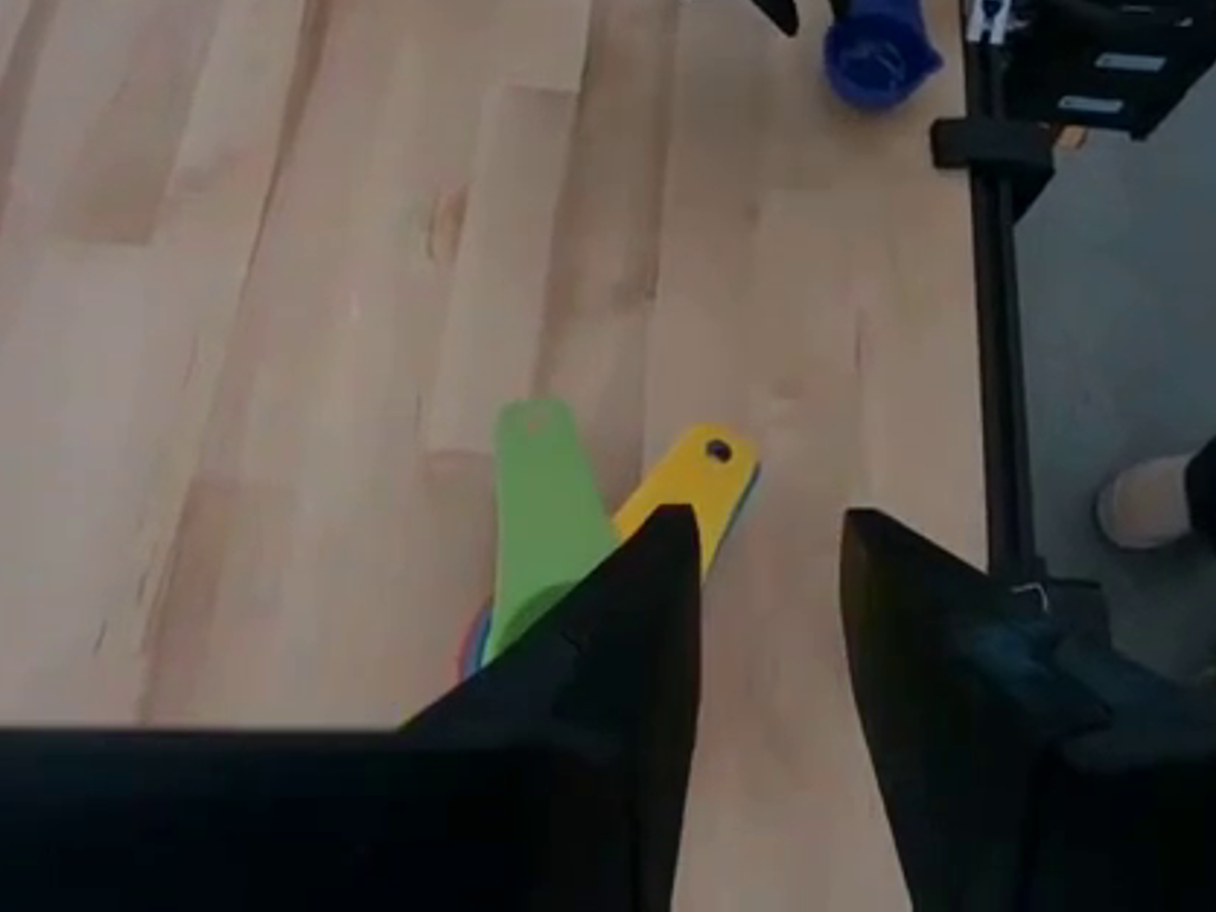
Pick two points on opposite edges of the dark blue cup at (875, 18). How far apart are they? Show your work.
Real size ≈ 4.9 cm
Edges: (829, 31), (919, 7)
Size in the image = √((919 − 829)² + (31 − 7)²) = 93 px
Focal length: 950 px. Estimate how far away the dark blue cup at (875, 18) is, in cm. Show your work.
Distance = focal length × real size / size in the image = 950 × 4.9 / 93 = 50.1 cm
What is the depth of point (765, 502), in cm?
40.5
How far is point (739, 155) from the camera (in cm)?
46.5
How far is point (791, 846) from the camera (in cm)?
36.0
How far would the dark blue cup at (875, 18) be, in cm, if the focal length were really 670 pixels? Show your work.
Distance = focal length × real size / size in the image = 670 × 4.9 / 93 = 35.3 cm
